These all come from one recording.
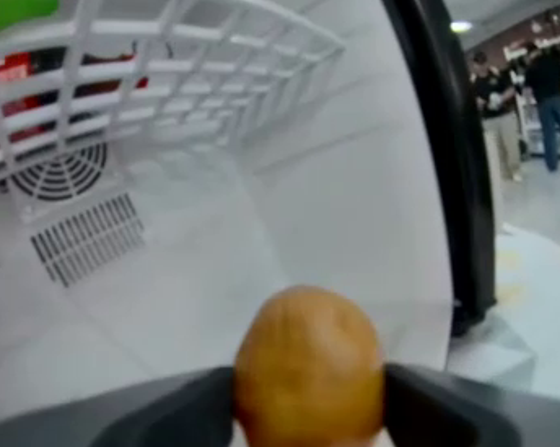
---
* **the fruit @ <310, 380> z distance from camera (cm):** 7
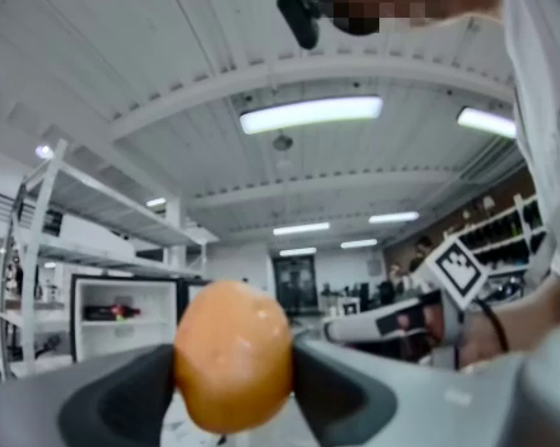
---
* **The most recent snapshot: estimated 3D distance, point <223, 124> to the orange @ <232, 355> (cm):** 222
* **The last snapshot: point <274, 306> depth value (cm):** 9
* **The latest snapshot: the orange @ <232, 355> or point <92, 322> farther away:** point <92, 322>
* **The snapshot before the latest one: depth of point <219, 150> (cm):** 28
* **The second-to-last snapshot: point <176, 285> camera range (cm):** 22
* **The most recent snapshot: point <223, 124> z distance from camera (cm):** 191
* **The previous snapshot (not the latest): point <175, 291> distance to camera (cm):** 22
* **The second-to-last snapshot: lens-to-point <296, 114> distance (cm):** 22
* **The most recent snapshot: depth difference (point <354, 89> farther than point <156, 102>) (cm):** 34
